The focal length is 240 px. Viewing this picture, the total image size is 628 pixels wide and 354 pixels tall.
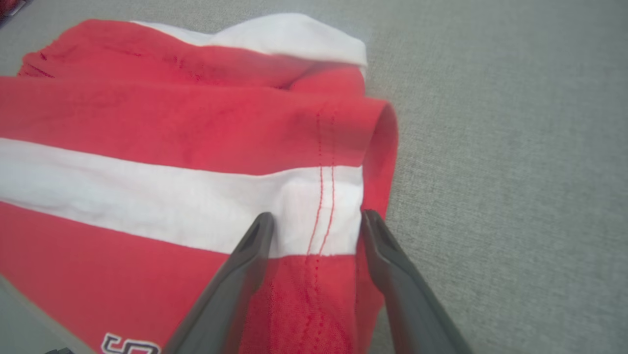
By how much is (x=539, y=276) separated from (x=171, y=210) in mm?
159

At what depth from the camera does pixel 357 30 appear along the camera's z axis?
14.4cm

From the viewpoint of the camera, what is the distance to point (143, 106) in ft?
0.41

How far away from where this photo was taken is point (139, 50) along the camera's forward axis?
13.9 cm

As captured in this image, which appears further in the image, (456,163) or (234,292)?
(456,163)

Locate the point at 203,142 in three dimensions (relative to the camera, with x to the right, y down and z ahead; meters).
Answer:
(-0.054, -0.027, 0.117)

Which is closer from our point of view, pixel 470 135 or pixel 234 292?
pixel 234 292

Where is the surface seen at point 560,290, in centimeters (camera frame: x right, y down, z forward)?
(9.6, 3.6, 9.0)

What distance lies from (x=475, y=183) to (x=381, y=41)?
9.6 cm

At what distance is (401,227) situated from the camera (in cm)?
10.6

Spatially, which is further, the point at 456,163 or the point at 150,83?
the point at 150,83

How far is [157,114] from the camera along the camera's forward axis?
0.12 meters

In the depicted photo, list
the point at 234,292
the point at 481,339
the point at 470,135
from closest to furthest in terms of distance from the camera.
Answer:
the point at 234,292 → the point at 481,339 → the point at 470,135

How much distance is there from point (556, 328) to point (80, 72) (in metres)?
0.27

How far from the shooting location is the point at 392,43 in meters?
0.14

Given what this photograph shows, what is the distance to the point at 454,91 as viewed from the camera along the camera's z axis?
0.12m

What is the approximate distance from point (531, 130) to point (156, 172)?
0.18 metres

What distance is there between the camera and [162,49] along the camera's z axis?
13.6 centimetres

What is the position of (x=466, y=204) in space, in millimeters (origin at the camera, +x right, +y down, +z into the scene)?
(66, 3, 103)

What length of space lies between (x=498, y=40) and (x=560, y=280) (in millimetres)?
124

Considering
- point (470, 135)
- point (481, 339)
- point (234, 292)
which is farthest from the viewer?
point (470, 135)

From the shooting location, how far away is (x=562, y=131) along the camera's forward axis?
106 mm

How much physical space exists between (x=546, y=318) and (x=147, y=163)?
7.31 inches
